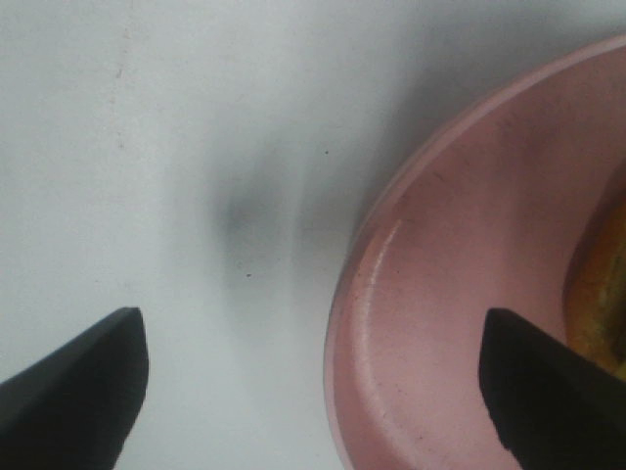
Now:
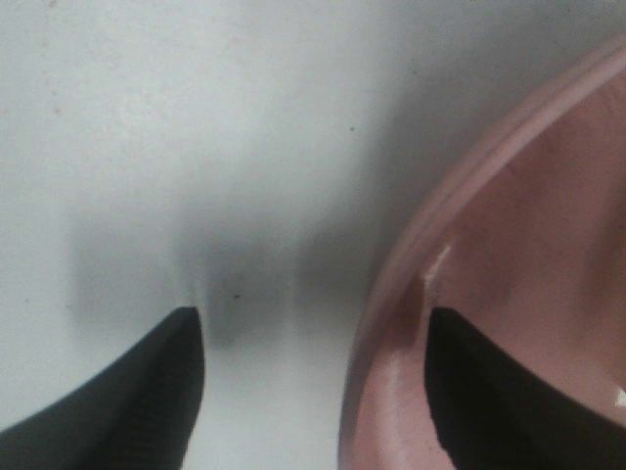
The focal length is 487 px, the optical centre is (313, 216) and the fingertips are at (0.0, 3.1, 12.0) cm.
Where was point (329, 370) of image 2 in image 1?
[314, 322]
